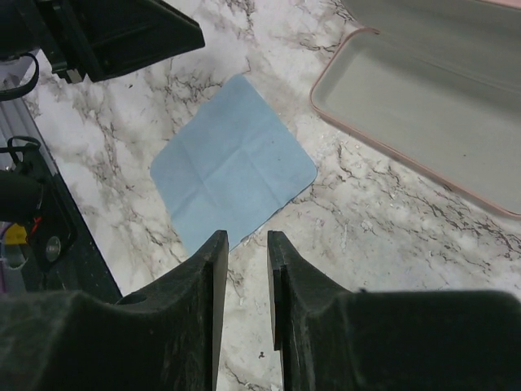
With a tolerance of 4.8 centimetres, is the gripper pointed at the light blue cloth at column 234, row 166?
Nope.
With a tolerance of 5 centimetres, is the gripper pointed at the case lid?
Nope.
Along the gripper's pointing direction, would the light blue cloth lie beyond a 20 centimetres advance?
Nope.
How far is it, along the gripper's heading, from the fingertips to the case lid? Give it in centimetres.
Estimated 9 centimetres.
